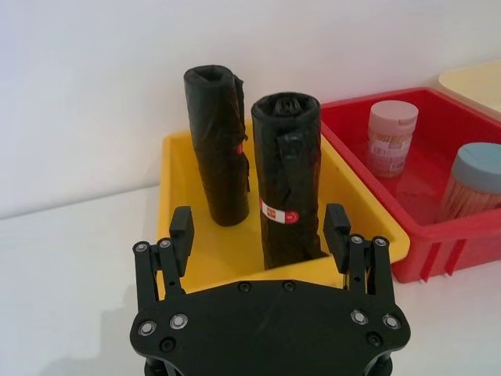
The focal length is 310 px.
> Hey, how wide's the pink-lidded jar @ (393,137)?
1.9 in
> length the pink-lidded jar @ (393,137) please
3.5 in
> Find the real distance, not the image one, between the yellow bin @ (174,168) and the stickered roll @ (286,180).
7.2 in
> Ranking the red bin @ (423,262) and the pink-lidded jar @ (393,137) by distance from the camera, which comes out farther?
the pink-lidded jar
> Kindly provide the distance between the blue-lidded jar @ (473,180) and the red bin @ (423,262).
3.1 in
